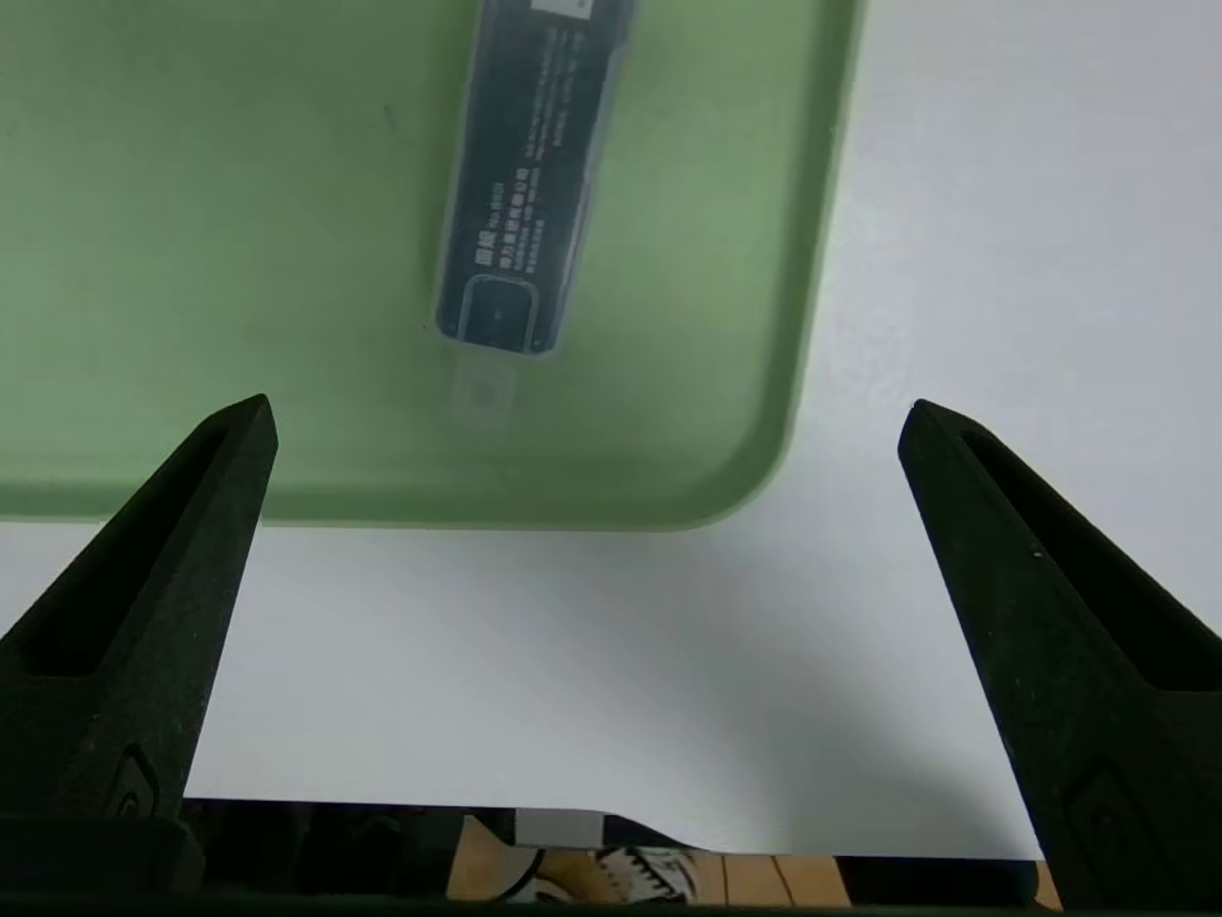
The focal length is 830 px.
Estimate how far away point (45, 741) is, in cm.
6.6
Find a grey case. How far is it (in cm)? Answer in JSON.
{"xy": [531, 191], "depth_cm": 20.0}
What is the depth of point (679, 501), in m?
0.257
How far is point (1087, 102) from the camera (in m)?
0.201
